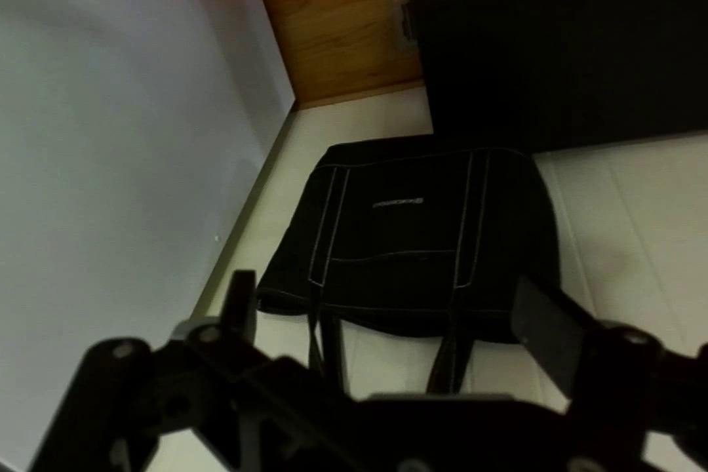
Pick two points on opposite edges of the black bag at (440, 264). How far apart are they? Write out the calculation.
True size ≈ 42.4 cm
Opposite edges: (274, 255), (559, 271)
Size in pixels = √((559 - 274)² + (271 - 255)²) = 285 px
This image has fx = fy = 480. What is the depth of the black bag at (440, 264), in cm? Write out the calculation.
Distance = focal length · true size / size in pixels = 480 · 42.4 / 285 = 71.4 cm
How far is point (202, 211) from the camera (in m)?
0.90
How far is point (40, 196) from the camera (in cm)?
57.4
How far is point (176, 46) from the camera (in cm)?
86.4
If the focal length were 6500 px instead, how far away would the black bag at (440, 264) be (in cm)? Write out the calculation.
Distance = focal length · true size / size in pixels = 6500 · 42.4 / 285 = 967.0 cm
